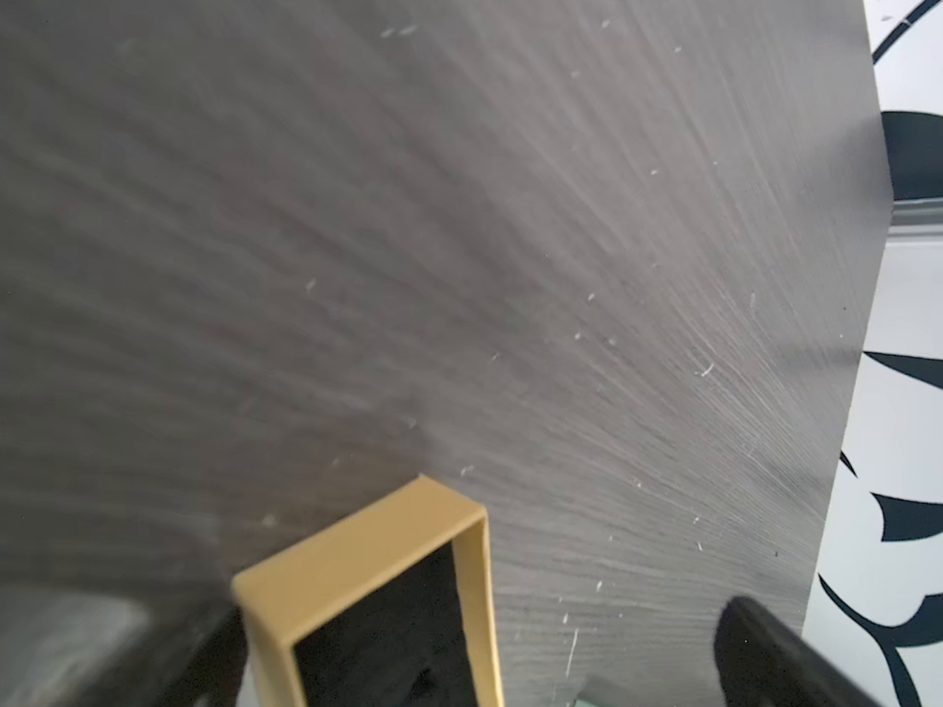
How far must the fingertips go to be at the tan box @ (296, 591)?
34 millimetres.
